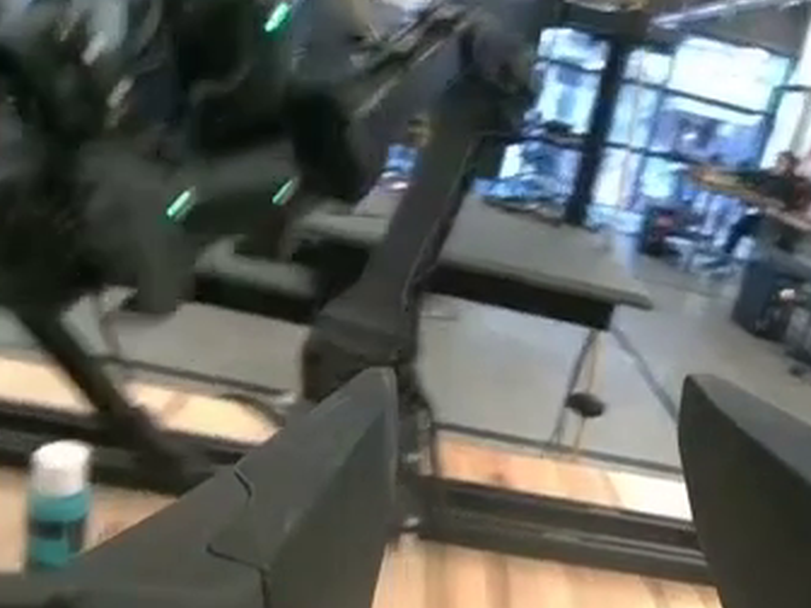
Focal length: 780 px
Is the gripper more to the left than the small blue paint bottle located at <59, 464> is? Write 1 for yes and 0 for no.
0

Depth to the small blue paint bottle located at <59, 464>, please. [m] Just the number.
0.438

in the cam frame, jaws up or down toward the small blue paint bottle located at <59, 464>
down

